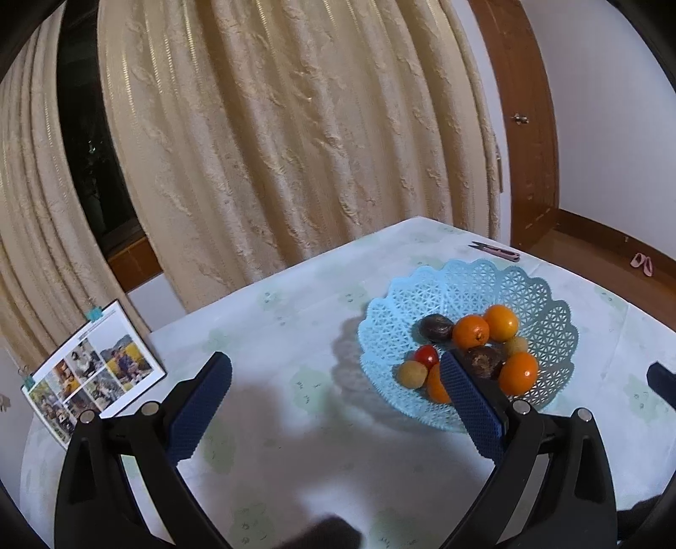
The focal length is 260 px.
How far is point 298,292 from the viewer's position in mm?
435

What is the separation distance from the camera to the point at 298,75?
49.4 centimetres

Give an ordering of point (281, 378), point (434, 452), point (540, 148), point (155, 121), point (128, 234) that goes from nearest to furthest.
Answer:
point (434, 452) → point (281, 378) → point (155, 121) → point (128, 234) → point (540, 148)

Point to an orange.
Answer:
(434, 384)

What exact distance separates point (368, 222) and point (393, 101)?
40.3 centimetres

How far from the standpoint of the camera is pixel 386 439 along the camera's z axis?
0.193 m

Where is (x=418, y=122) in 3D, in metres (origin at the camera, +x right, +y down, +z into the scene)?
(0.263, -0.498, 0.689)

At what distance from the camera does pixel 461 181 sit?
812 millimetres

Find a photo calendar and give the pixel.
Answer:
(93, 371)

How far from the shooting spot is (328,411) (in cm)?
23.5

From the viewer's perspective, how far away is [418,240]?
1.586 feet

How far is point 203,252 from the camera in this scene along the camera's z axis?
61.4cm

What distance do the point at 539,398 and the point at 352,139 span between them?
2.500 ft

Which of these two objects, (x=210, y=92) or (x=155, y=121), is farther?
(x=210, y=92)

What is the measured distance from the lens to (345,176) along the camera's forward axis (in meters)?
0.626

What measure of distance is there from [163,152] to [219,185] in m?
0.200

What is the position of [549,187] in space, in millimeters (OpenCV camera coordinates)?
(1682, -720, 1439)

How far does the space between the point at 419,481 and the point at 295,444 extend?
0.390 ft

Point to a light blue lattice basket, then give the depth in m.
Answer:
(545, 295), 0.210 m

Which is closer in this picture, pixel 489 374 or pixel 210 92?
pixel 489 374
